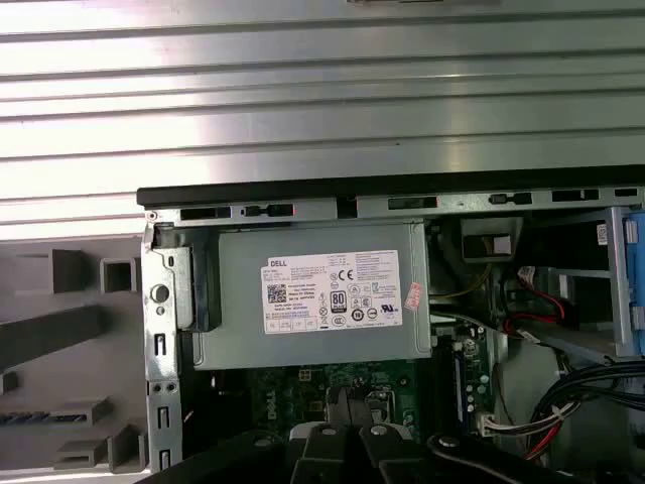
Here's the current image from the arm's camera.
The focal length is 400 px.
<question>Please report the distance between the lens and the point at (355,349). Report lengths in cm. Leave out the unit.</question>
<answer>22.3</answer>
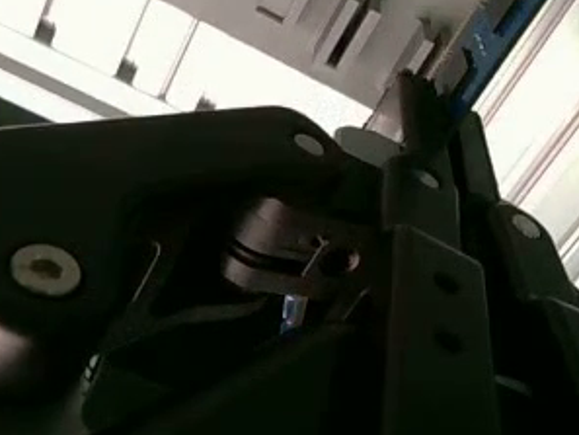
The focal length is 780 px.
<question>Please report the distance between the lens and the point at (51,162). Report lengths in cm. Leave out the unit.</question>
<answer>9.1</answer>
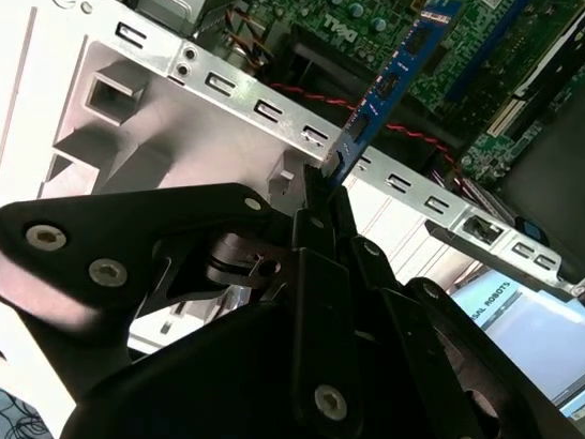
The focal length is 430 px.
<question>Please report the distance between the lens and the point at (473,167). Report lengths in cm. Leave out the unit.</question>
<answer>35.6</answer>
